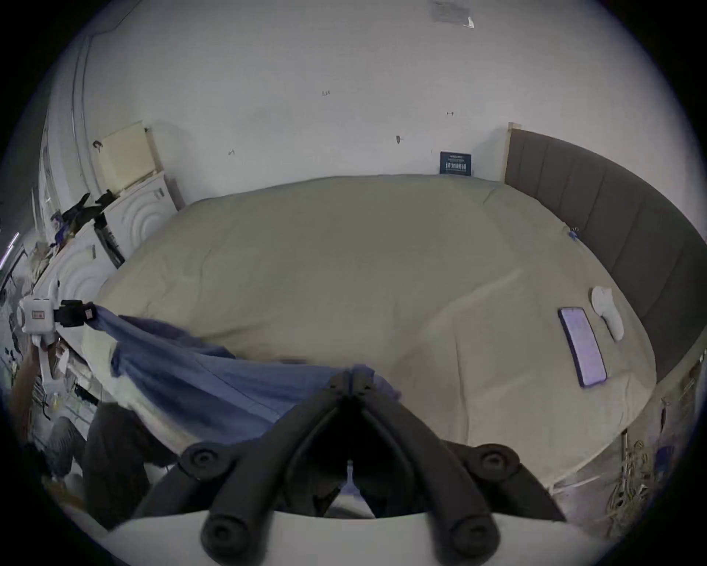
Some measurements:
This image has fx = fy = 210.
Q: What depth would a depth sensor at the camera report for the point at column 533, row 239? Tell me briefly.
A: The camera is 0.415 m from the point at column 533, row 239.
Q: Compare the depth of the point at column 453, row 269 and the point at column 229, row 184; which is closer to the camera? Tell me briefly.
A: The point at column 453, row 269 is closest.
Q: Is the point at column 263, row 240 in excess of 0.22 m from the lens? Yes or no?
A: yes
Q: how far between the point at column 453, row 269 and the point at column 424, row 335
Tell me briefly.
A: I get 0.168 m.
